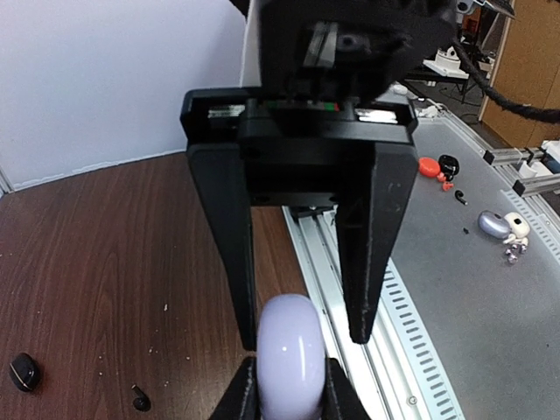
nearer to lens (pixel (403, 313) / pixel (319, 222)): pixel (403, 313)
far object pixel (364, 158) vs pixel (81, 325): pixel (81, 325)
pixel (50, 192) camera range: 51 centimetres
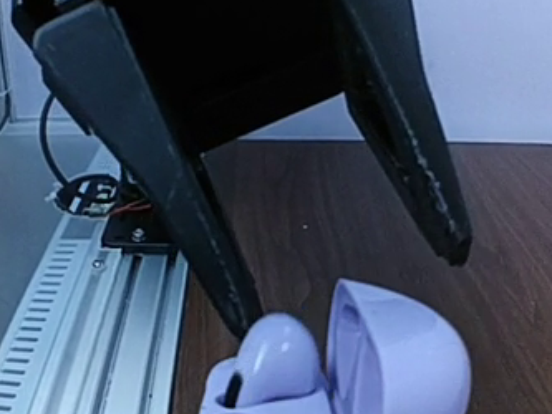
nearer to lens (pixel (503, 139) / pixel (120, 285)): pixel (120, 285)
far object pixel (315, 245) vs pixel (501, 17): pixel (501, 17)
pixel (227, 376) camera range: 9 centimetres
